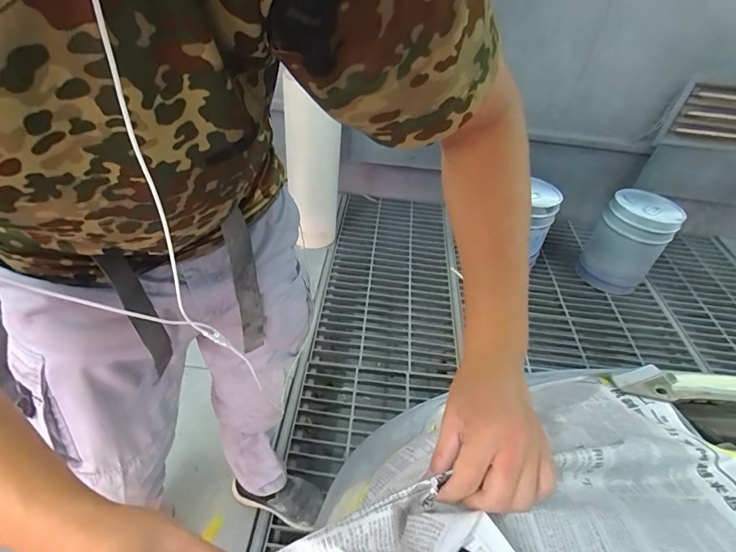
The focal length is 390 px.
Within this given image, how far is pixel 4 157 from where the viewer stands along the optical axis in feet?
0.698

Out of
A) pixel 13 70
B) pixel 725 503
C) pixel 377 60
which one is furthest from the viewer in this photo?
pixel 725 503

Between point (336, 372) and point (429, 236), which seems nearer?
point (336, 372)

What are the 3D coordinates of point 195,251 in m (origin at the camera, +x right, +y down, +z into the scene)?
(-0.211, -0.030, 0.475)

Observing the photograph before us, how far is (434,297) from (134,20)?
60.12 inches

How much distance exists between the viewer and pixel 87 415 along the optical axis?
51.5cm

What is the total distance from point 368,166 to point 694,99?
1396mm

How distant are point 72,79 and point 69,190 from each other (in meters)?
0.083

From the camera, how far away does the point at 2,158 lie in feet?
0.701

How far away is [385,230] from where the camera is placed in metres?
1.901

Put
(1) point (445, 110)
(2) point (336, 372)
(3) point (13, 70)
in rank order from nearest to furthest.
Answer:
1. (3) point (13, 70)
2. (1) point (445, 110)
3. (2) point (336, 372)

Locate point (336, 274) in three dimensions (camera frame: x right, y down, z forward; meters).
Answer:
(-0.134, -0.005, 1.650)

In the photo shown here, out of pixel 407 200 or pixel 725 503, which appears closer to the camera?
pixel 725 503

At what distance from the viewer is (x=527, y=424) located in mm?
315

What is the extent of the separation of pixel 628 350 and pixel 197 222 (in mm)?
1625

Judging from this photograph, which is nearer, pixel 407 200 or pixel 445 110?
pixel 445 110

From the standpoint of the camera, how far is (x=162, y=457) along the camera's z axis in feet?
2.188

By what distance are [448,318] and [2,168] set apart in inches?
57.32

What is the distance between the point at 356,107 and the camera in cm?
29.0

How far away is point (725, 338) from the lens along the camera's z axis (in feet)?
5.089

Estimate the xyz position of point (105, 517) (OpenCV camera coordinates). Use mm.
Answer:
(-184, 169, 273)

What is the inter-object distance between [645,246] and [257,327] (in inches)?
61.39

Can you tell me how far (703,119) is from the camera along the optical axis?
1.636 metres
